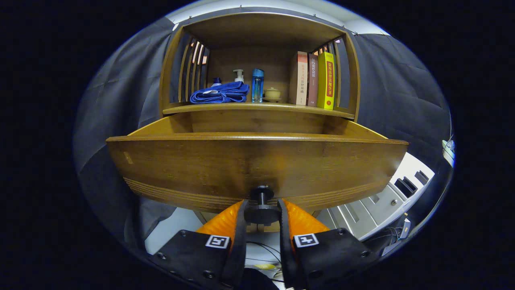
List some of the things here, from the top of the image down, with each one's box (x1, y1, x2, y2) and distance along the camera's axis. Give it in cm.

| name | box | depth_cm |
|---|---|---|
| wooden shelf cabinet | [107, 13, 408, 213] | 12.4 |
| yellow book | [317, 52, 334, 110] | 39.8 |
| dark red book | [307, 54, 319, 107] | 39.7 |
| blue water bottle | [251, 68, 264, 103] | 50.2 |
| blue folded towel | [190, 81, 249, 104] | 38.0 |

